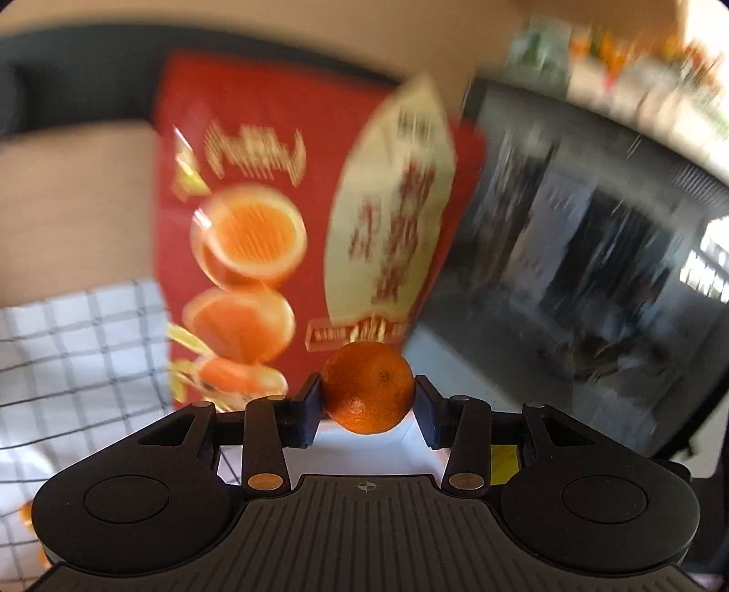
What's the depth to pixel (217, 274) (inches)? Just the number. 8.9
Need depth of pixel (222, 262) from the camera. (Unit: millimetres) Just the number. 222
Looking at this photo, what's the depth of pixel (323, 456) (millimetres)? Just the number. 345
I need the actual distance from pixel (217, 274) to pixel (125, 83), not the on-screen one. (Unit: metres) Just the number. 0.164
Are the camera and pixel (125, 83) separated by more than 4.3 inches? Yes
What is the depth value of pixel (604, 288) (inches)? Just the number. 11.0
